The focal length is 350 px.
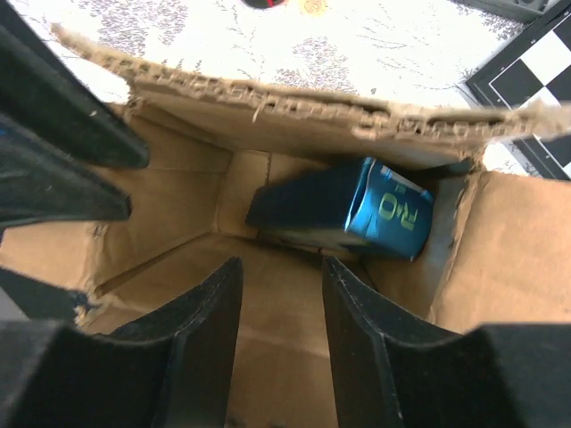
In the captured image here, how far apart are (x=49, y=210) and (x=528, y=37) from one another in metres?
0.403

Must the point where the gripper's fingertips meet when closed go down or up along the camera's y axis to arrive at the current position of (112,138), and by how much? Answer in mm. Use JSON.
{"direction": "up", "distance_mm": 53}

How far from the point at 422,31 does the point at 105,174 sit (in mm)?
332

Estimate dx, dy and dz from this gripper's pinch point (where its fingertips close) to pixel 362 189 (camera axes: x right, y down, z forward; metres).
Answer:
(0.039, -0.033, 0.025)

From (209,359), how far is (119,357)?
41mm

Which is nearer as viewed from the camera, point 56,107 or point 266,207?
point 56,107

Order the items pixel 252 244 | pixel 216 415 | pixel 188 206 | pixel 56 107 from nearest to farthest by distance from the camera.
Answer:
pixel 216 415
pixel 56 107
pixel 188 206
pixel 252 244

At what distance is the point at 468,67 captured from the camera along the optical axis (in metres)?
0.346

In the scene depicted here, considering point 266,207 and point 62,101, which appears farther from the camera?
point 266,207

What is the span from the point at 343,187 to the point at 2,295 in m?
0.438

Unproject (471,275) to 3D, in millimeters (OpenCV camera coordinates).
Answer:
(78, 24, 145)

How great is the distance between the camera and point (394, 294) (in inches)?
7.93

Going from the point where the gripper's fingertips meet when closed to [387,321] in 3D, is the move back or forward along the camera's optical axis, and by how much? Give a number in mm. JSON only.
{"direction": "back", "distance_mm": 69}

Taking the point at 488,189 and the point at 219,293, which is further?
the point at 488,189

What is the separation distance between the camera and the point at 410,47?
349 millimetres

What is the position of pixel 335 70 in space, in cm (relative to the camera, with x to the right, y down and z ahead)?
(5.0, -15.0, 35.6)

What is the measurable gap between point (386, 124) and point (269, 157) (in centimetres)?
24.6

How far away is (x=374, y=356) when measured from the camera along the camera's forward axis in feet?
0.198

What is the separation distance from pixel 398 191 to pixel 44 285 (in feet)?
1.359

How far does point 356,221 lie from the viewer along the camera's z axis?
172mm

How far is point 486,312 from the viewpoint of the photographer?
5.56 inches

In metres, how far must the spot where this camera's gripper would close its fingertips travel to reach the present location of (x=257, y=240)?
0.201

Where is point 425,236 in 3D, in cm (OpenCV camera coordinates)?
(7.3, 1.0, 18.3)

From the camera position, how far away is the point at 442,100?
0.351 m

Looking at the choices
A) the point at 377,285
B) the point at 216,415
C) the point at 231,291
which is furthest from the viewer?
the point at 377,285

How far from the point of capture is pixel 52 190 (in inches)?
4.89

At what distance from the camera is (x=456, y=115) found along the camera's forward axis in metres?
0.112
